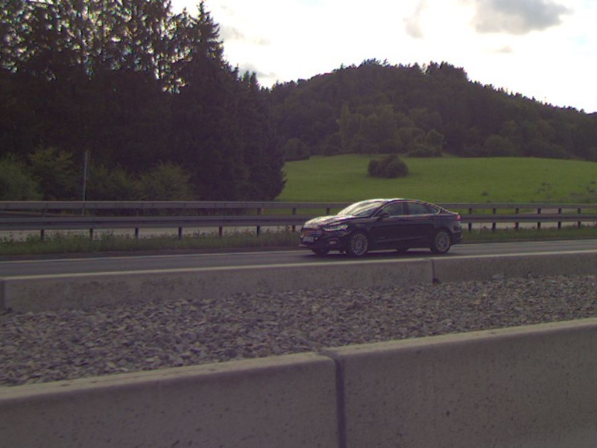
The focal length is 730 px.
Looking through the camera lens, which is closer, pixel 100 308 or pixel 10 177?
pixel 100 308

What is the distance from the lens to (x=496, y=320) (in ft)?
15.3

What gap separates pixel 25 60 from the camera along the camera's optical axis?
60.3 metres

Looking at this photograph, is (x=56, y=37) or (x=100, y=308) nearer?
(x=100, y=308)

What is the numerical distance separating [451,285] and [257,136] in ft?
237

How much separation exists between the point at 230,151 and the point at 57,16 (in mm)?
18330

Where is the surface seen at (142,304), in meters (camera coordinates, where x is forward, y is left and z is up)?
(4.64, 0.98, -0.48)

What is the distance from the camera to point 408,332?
4086 mm

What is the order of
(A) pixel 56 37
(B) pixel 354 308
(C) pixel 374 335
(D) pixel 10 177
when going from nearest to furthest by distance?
(C) pixel 374 335, (B) pixel 354 308, (D) pixel 10 177, (A) pixel 56 37

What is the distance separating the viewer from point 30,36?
199 ft

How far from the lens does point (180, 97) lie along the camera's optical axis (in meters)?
61.3

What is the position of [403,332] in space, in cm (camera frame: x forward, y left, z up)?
(412, -58, -57)

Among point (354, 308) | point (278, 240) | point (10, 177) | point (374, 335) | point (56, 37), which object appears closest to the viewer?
point (374, 335)

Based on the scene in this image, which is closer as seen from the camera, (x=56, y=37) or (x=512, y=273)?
(x=512, y=273)

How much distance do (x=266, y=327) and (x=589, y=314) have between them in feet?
7.19

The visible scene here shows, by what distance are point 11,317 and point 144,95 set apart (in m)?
61.9

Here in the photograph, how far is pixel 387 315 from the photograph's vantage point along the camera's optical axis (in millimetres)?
4575

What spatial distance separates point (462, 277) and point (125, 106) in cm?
6416

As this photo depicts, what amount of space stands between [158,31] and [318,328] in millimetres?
58322

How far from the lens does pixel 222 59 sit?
75918mm

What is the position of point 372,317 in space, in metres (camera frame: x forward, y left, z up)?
(4.49, -0.44, -0.54)

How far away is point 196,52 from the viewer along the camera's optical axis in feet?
201

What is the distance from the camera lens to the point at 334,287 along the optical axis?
5.43m
